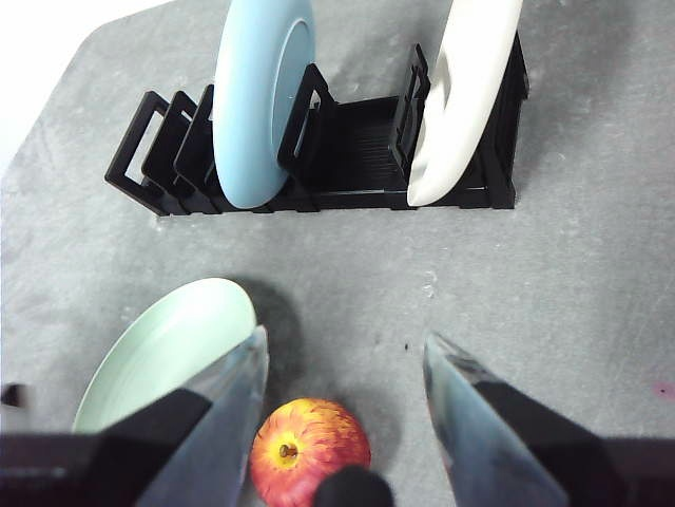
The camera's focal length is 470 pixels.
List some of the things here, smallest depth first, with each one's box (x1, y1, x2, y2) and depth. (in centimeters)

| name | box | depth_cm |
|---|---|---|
| white plate | [408, 0, 522, 206] | 23.0 |
| red apple | [250, 398, 370, 507] | 28.8 |
| light blue plate | [213, 0, 314, 209] | 31.6 |
| black dish rack | [105, 36, 528, 215] | 45.1 |
| light green plate | [73, 279, 256, 432] | 45.2 |

